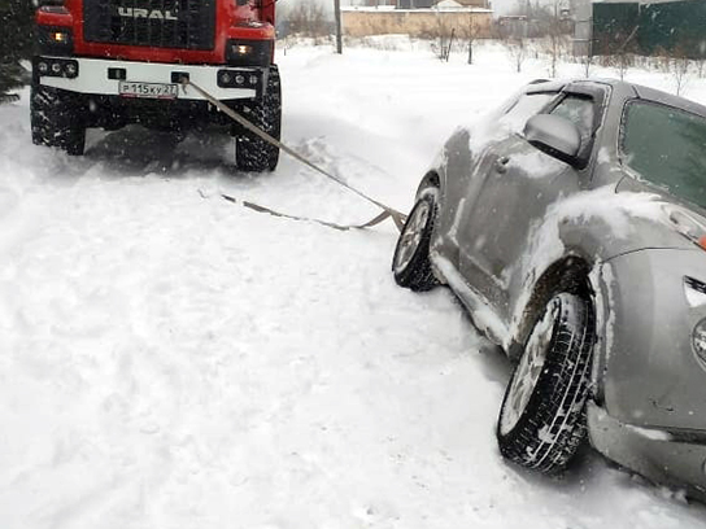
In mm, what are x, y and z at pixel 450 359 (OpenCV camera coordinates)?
(487, 467, 4016)

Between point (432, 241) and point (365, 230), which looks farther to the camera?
point (365, 230)

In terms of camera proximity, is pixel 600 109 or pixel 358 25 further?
pixel 358 25

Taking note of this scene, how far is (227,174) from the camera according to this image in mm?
8395

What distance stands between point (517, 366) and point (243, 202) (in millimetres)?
4117

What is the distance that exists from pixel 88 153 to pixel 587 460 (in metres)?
7.43

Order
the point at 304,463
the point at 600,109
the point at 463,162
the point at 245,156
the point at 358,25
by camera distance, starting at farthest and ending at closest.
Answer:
1. the point at 358,25
2. the point at 245,156
3. the point at 463,162
4. the point at 600,109
5. the point at 304,463

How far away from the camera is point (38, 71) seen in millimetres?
7621

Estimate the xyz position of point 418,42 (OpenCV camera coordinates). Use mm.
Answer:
(3555, -12032, 43106)

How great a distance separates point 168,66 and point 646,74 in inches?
617

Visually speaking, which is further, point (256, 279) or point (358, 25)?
point (358, 25)

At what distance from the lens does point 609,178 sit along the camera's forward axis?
3.22 metres

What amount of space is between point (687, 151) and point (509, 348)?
119 centimetres

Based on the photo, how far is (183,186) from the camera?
24.8 feet

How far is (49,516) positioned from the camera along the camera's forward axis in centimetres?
268

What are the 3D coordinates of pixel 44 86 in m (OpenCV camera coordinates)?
(-2.85, -1.67, 7.74)

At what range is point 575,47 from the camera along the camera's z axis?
25694 mm

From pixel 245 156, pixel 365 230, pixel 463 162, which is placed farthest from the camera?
pixel 245 156

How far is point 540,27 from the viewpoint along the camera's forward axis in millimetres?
40277

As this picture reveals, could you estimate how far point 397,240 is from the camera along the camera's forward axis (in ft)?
19.0

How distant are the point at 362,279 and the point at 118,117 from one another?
3941mm

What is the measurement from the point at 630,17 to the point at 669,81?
1208 cm

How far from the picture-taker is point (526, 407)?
113 inches
